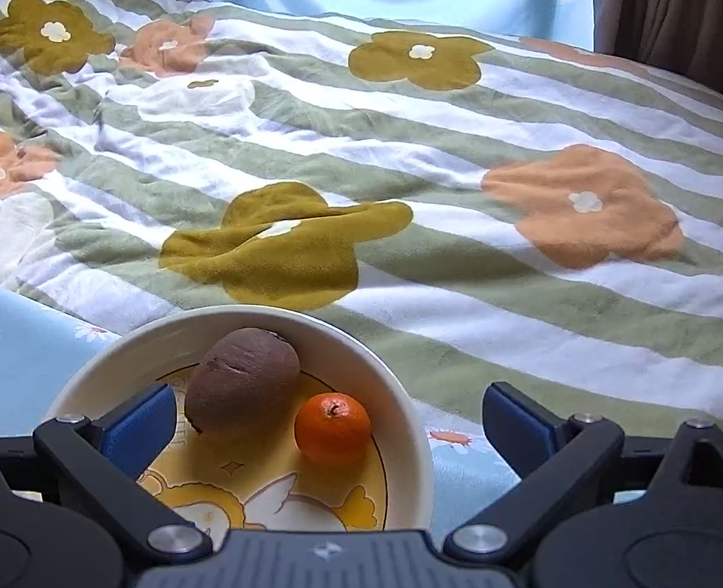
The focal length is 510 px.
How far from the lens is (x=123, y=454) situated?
0.321ft

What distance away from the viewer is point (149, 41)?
3.452 ft

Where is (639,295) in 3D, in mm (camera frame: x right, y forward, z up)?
(327, 548, -5)

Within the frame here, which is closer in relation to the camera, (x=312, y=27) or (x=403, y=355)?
(x=403, y=355)

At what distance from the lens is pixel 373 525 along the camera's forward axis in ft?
0.747

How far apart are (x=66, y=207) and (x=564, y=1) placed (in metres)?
1.286

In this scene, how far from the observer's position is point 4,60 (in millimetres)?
871

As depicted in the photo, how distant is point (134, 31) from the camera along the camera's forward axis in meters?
1.079

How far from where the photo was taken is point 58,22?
970 mm

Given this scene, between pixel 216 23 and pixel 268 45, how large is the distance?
204mm

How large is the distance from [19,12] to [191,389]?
120.3 centimetres

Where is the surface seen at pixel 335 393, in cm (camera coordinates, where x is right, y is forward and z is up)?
(-1.2, 24.9, -4.8)

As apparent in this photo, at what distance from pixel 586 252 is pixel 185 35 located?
992mm

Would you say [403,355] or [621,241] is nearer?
[403,355]

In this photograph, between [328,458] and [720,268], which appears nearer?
[328,458]

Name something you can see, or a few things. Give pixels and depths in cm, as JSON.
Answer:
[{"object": "bowl", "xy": [410, 430], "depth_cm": 23.2}]

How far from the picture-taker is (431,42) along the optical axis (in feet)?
3.117

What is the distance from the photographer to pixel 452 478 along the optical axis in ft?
0.826
